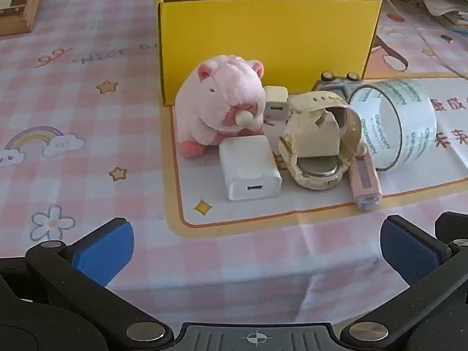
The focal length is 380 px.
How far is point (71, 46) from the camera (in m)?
0.49
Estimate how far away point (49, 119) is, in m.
0.37
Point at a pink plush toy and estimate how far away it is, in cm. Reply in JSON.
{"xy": [221, 100], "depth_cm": 28.7}
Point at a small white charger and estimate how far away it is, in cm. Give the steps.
Position in the image: (247, 159)
Endpoints: (244, 136), (256, 198)
Apparent size = √((256 − 244)² + (198 − 136)²) = 63 px
Actual size ≈ 5.5 cm
Distance from the camera = focal length × actual size ÷ apparent size = 380 × 5.5 ÷ 63 = 33.2 cm
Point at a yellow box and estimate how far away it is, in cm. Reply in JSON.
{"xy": [283, 10], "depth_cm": 36.3}
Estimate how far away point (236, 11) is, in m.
0.35
